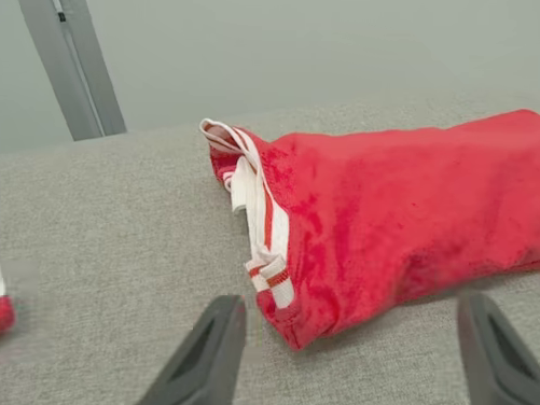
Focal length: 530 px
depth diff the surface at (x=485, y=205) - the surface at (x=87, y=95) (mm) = -531
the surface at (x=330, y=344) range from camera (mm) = 214
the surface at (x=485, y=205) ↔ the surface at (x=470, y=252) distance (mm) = 29
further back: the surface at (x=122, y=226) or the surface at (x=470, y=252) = surface at (x=122, y=226)
